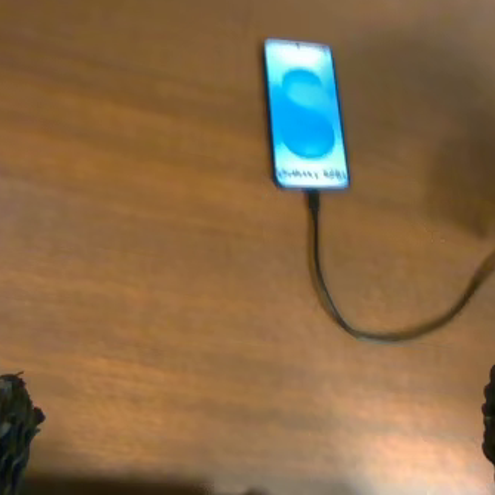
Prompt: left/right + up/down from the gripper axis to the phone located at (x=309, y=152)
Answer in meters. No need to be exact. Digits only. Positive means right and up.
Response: (+0.04, -0.06)

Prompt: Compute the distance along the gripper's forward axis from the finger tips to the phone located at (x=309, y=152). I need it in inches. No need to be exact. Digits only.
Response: 15

